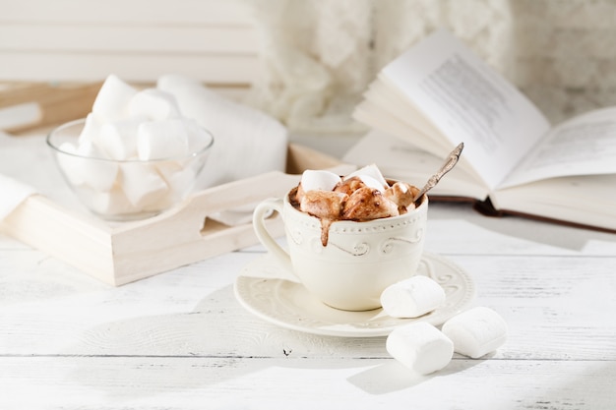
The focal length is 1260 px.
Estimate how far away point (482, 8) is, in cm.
129.8
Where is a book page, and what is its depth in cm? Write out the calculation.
Position in the image: (467, 103)
Edges: (408, 50), (524, 154)
Size in the image = sqrt((524 - 408)**2 + (154 - 50)**2) = 156 px
True size ~ 13.6 cm
Depth = focal length * true size / size in the image = 1260 * 13.6 / 156 = 109.8 cm
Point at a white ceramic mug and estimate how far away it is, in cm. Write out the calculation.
Position in the image: (345, 253)
Edges: (259, 239), (418, 261)
Size in the image = sqrt((418 - 259)**2 + (261 - 239)**2) = 161 px
True size ~ 10.5 cm
Depth = focal length * true size / size in the image = 1260 * 10.5 / 161 = 82.2 cm
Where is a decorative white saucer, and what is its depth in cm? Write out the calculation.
Position in the image: (333, 322)
Edges: (238, 300), (472, 298)
Size in the image = sqrt((472 - 238)**2 + (300 - 298)**2) = 234 px
True size ~ 15.8 cm
Depth = focal length * true size / size in the image = 1260 * 15.8 / 234 = 85.1 cm
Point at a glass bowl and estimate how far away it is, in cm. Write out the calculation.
Position in the image: (125, 176)
Edges: (58, 168), (194, 184)
Size in the image = sqrt((194 - 58)**2 + (184 - 168)**2) = 137 px
True size ~ 10.7 cm
Depth = focal length * true size / size in the image = 1260 * 10.7 / 137 = 98.4 cm
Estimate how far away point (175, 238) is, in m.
0.945
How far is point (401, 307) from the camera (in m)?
0.816
